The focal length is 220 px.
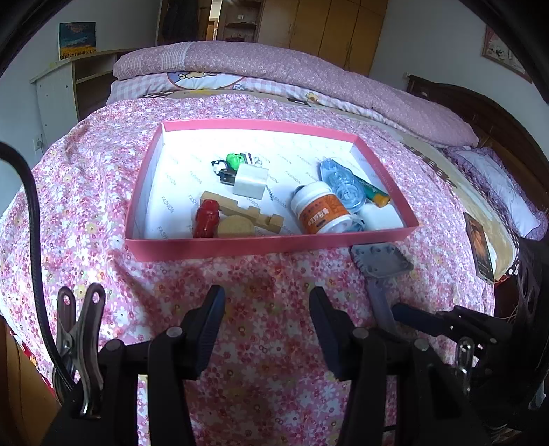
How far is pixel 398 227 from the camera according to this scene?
20.9 cm

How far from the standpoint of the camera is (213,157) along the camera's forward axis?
236mm

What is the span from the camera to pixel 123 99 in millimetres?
548

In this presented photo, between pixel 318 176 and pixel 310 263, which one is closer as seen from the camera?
pixel 310 263

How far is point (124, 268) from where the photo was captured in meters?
0.13

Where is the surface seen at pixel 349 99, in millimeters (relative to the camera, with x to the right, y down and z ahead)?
(305, -501, 726)

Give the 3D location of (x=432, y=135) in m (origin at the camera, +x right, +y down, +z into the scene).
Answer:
(0.862, -0.491, 0.860)

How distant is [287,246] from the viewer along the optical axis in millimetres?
168

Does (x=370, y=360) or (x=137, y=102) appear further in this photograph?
(x=137, y=102)

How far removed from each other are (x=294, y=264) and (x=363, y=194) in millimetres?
113

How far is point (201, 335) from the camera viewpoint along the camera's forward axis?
2.85 inches

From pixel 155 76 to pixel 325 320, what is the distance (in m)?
0.86

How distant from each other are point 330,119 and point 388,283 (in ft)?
1.54

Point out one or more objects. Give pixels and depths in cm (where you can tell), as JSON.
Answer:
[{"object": "orange label", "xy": [322, 209], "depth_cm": 16.9}, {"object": "dark book", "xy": [479, 247]}, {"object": "pillow", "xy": [502, 186]}, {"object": "box", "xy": [271, 247], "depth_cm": 16.6}, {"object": "white charger", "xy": [252, 181], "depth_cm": 19.1}]

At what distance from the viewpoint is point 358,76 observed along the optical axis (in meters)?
0.74

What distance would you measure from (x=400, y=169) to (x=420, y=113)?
0.84m

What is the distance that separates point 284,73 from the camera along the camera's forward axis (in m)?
0.64

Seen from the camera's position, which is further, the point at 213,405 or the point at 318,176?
the point at 318,176
